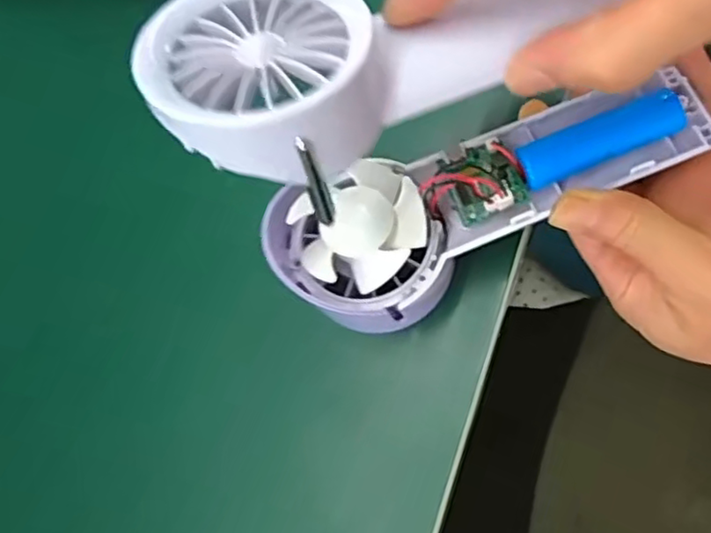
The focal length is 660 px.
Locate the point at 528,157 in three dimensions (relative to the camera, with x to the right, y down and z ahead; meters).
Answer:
(0.066, -0.041, 0.241)

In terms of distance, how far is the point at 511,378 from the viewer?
49.2 cm

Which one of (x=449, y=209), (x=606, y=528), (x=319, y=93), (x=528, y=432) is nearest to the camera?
(x=319, y=93)

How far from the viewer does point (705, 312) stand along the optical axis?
8.79 inches

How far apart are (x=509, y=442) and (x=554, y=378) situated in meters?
0.057

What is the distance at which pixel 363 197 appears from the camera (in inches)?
9.39

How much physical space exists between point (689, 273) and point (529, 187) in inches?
2.61

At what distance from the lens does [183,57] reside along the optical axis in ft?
0.603

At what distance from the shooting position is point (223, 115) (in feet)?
0.551

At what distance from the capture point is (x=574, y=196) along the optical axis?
23.0cm

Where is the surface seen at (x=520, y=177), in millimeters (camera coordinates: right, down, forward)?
(64, -34, 245)

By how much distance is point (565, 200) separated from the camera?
230 mm

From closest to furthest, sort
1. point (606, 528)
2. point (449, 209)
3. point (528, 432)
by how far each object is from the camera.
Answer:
point (449, 209)
point (606, 528)
point (528, 432)

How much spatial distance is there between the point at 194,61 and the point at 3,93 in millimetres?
236

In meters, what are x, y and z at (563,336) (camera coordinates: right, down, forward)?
(0.160, 0.054, 0.495)

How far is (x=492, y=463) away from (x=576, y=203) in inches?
11.74

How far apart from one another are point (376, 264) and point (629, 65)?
11.2 cm

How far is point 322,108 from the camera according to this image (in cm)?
16.5

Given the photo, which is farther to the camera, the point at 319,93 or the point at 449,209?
the point at 449,209

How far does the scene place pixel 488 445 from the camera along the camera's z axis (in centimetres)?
48.2

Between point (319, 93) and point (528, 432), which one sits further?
point (528, 432)

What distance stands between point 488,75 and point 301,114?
0.211ft

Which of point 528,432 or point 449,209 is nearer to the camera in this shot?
point 449,209
